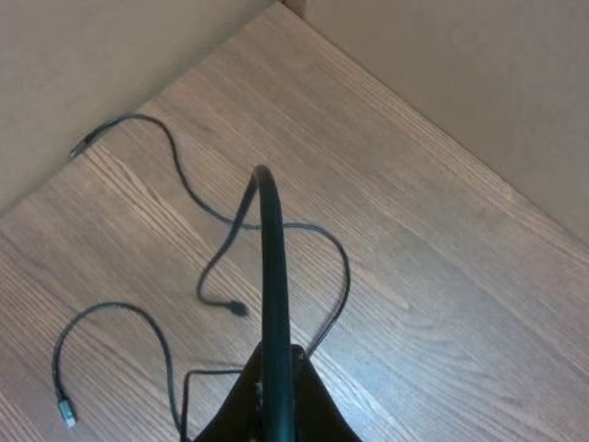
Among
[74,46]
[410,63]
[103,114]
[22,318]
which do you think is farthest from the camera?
[410,63]

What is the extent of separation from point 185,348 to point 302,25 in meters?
0.535

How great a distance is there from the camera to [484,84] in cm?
53.3

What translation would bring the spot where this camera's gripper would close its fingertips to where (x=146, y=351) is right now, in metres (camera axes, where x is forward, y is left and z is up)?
(0.378, 0.175, -0.123)

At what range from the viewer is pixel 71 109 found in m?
0.489

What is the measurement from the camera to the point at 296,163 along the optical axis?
58.0 centimetres

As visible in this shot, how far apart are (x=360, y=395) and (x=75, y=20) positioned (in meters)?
0.534

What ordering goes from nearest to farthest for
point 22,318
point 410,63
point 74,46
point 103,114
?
point 74,46, point 22,318, point 103,114, point 410,63

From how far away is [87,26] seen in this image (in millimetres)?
426

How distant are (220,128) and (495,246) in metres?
0.434

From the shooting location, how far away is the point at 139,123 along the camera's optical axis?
0.567m

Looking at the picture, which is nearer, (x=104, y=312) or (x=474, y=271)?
(x=104, y=312)

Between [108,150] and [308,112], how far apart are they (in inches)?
11.63

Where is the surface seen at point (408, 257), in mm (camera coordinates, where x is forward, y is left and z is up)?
(558, -157, -50)

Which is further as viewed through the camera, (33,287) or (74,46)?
(33,287)

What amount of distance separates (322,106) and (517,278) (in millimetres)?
379

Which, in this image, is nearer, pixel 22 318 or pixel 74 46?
pixel 74 46

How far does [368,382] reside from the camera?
49.8 centimetres

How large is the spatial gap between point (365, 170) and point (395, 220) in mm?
87

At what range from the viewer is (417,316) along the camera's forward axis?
0.533 metres

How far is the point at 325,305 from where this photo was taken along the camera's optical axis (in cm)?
52.1

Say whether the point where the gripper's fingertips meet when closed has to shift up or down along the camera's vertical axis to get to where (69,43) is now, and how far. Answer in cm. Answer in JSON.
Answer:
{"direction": "up", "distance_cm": 22.6}

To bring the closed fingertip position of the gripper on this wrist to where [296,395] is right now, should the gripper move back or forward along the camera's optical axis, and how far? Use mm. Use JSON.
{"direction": "back", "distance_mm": 25}

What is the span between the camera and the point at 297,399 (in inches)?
2.70

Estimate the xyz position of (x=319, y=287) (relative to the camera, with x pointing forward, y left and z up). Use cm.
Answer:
(52.7, -3.3, -8.8)

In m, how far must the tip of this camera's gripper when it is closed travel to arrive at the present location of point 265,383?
0.023

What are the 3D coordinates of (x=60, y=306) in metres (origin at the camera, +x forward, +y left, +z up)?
(0.476, 0.285, -0.104)
